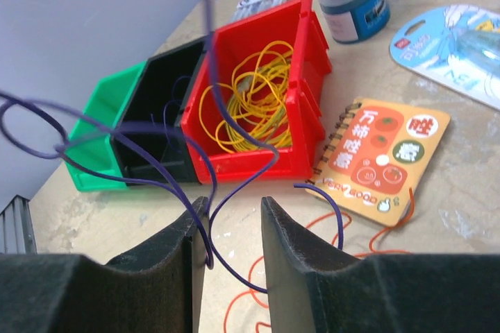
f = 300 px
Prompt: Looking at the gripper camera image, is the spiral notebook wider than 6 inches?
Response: no

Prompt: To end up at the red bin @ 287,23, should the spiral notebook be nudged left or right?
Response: left

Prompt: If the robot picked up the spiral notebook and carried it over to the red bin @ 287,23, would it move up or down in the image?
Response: up

